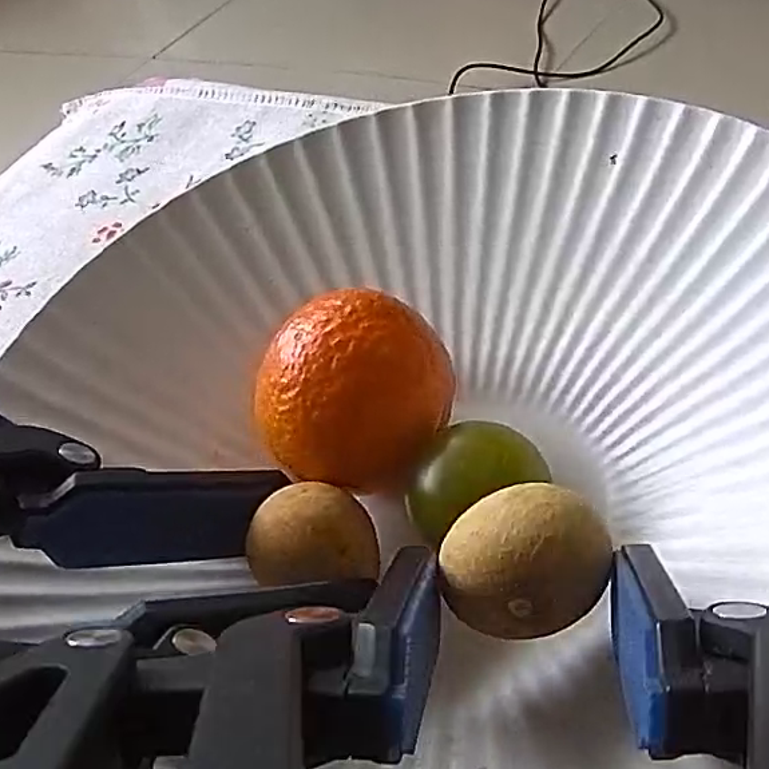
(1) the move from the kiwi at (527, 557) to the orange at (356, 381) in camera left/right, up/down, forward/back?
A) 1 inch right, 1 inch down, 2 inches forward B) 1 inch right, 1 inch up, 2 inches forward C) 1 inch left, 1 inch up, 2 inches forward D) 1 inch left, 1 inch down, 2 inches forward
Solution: C
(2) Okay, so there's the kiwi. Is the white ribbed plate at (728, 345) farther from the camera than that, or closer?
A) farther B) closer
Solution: A
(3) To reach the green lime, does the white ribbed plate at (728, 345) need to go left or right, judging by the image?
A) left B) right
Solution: A
